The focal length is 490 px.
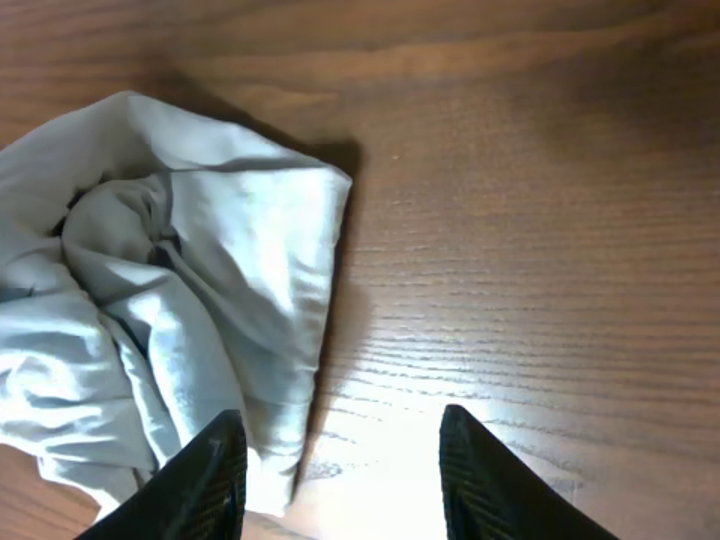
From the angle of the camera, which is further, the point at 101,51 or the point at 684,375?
the point at 101,51

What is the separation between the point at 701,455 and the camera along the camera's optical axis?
20.2 cm

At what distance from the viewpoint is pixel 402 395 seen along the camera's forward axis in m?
0.243

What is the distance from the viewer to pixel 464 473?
0.078m

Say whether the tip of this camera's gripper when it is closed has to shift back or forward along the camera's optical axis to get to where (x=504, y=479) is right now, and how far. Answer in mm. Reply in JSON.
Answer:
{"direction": "back", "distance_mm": 28}

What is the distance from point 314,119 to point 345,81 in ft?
0.078

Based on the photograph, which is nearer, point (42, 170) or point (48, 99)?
point (42, 170)

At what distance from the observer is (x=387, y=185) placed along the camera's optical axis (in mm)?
235

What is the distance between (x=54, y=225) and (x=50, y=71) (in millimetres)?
144

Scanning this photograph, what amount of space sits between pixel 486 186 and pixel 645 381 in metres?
0.105

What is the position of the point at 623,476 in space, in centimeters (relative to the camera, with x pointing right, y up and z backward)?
(11.3, -8.9, -21.3)

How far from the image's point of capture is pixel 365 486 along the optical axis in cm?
25.4

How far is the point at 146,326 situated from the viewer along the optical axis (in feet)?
0.700

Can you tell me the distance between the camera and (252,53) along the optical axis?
0.252m

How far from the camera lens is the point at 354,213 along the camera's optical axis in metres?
0.242

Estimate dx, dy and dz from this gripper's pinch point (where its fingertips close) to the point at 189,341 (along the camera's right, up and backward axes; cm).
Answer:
(-7.1, 0.3, -11.7)

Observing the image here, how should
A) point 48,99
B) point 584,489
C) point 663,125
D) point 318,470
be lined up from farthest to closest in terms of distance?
point 48,99, point 318,470, point 584,489, point 663,125

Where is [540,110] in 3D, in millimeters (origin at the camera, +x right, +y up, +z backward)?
(77, 68, -210)

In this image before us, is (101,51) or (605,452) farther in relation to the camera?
(101,51)

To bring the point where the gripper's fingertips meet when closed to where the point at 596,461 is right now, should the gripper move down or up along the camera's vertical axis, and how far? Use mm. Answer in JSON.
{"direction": "down", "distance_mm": 49}

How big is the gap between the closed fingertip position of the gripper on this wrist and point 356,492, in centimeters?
18.2

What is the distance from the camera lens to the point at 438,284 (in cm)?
23.1

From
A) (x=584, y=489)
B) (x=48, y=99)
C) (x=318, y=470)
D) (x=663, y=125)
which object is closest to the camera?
(x=663, y=125)

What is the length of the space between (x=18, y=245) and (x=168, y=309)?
0.068 metres

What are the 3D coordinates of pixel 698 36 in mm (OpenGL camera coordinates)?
(129, 89, -189)

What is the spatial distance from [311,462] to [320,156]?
0.163m

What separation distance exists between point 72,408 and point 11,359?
3.2 cm
